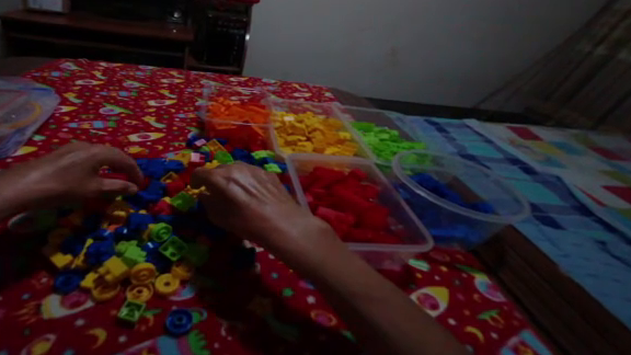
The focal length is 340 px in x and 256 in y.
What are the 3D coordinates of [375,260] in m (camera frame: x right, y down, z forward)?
(0.058, 0.110, 0.413)

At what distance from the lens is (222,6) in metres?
1.354

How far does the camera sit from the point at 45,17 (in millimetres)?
1046

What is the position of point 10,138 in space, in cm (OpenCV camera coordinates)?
(-38.5, -5.8, 36.9)

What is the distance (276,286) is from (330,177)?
0.180 m

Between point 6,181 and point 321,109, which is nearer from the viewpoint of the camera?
point 6,181

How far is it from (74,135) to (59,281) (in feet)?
0.913

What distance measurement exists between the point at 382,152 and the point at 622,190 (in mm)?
1325

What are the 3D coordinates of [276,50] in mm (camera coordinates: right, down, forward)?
(-206, -949, 1838)

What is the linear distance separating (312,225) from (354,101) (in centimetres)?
66.2

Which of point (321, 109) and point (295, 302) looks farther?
point (321, 109)

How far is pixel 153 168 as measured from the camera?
1.236 ft

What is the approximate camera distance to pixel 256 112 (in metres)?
0.512

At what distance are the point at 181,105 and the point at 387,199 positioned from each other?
411 mm

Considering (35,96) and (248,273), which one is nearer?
(248,273)

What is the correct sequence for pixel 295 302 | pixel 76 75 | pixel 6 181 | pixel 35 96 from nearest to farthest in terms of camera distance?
pixel 6 181 → pixel 295 302 → pixel 35 96 → pixel 76 75

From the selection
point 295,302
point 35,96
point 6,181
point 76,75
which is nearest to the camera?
point 6,181

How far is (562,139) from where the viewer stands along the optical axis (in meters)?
1.768

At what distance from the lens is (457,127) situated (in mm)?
1619

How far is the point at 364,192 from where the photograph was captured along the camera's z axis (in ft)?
1.514

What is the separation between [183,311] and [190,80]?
63.3cm

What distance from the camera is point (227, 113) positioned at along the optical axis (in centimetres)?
50.9

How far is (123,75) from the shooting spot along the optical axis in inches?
25.68
